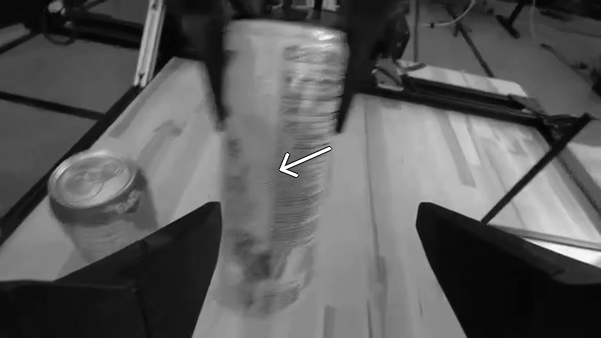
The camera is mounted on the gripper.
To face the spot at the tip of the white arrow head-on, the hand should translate 2 centimetres left and 0 centimetres up.
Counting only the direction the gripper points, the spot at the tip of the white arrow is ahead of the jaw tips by 4 centimetres.
